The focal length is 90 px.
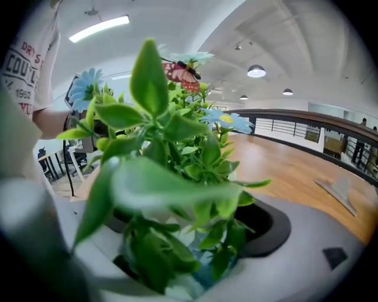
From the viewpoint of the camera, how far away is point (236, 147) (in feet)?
1.375

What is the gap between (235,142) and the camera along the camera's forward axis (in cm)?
49.9

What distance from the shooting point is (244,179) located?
0.653ft
